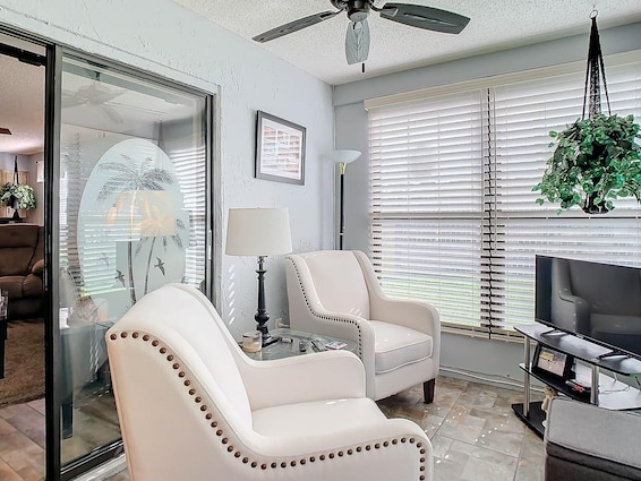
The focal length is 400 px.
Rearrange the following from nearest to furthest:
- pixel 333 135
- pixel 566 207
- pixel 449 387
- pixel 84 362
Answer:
pixel 84 362 → pixel 566 207 → pixel 449 387 → pixel 333 135

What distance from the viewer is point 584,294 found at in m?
2.37

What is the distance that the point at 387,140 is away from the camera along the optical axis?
3.58 metres

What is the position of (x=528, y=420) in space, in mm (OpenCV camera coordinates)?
(1268, 1099, 2535)

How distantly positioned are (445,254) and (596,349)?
49.3 inches

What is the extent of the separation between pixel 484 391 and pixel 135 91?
3.07 m

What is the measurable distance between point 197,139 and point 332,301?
1494 mm

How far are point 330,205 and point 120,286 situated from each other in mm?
2168

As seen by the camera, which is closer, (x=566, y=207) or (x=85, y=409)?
(x=85, y=409)

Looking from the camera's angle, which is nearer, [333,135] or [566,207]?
[566,207]

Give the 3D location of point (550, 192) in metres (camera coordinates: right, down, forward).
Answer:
(1.45, -0.30, 2.57)

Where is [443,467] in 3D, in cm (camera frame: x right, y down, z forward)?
(62, 115, 209)

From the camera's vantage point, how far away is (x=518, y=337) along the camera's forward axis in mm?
3026

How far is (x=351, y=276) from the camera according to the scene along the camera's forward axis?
321cm

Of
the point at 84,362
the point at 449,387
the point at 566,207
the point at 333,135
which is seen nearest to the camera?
the point at 84,362

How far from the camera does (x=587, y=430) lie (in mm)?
1646

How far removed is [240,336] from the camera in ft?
9.24

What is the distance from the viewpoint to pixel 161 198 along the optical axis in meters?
2.34

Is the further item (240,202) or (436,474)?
(240,202)

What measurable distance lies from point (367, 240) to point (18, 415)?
2.84 meters

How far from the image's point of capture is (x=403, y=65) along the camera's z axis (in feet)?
10.9

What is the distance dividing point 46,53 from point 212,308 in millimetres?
1401

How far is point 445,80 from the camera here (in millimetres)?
3268
